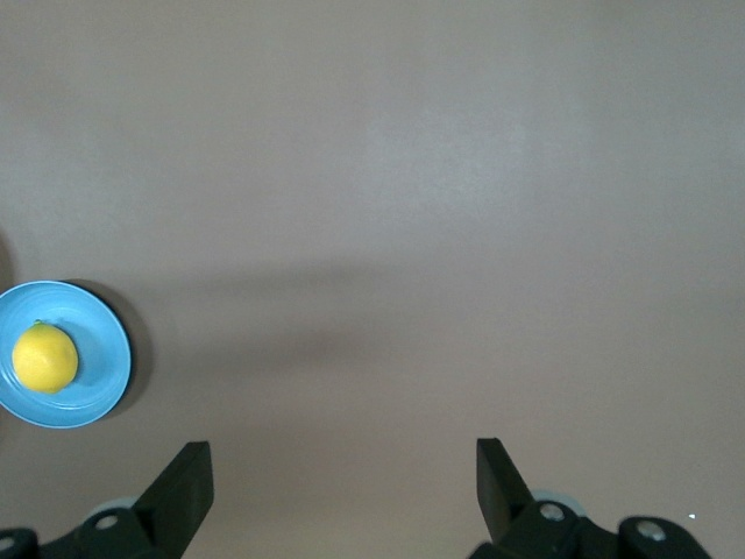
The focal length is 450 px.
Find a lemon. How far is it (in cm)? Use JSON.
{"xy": [44, 354], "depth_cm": 54.0}
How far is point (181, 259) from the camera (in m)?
0.584
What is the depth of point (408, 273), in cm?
58.4
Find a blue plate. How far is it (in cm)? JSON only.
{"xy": [58, 303], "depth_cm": 58.3}
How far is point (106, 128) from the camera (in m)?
0.561
